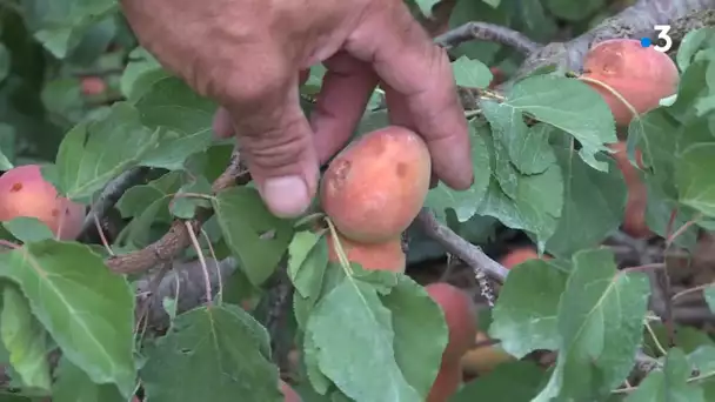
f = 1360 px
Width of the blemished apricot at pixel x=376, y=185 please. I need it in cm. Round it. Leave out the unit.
4
